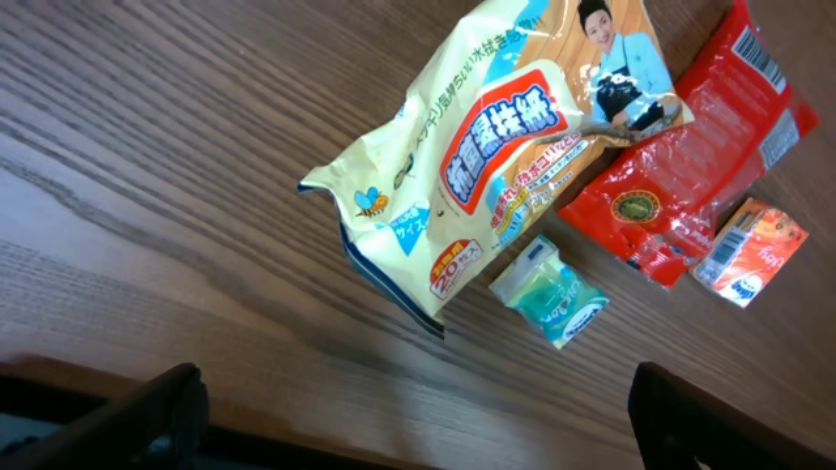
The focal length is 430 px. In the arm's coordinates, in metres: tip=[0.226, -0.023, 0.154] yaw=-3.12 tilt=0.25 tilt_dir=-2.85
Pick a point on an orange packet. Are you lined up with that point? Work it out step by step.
Orange packet: pixel (762, 235)
Going straight down, the gripper lands at: (355, 209)
Gap right in the image ≈ 0.300 m
Gap up in the image ≈ -0.048 m
Image right, in the arm's axes = (cos(yaw), sin(yaw)) = (cos(-3.12), sin(-3.12)) = (-1.000, -0.022)
Image up, in the arm's axes = (-sin(yaw), cos(yaw)) = (0.022, -1.000)
Move = gap right × image right + gap up × image up = 0.300 × (-1.000, -0.022) + (-0.048) × (0.022, -1.000) = (-0.301, 0.041) m
Goal = tip + move = (0.226, -0.023) + (-0.301, 0.041) = (-0.075, 0.018) m
Length of the move = √((-0.301)² + 0.041²) = 0.304 m
Lined up (within 0.02 m)? 0.304 ≥ 0.02, so no
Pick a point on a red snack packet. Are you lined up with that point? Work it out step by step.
Red snack packet: pixel (645, 209)
Going straight down, the gripper lands at: (355, 209)
Gap right in the image ≈ 0.188 m
Gap up in the image ≈ -0.018 m
Image right, in the arm's axes = (cos(yaw), sin(yaw)) = (cos(-3.12), sin(-3.12)) = (-1.000, -0.022)
Image up, in the arm's axes = (-sin(yaw), cos(yaw)) = (0.022, -1.000)
Move = gap right × image right + gap up × image up = 0.188 × (-1.000, -0.022) + (-0.018) × (0.022, -1.000) = (-0.188, 0.014) m
Goal = tip + move = (0.226, -0.023) + (-0.188, 0.014) = (0.038, -0.009) m
Length of the move = √((-0.188)² + 0.014²) = 0.189 m
Lined up (within 0.02 m)? 0.189 ≥ 0.02, so no
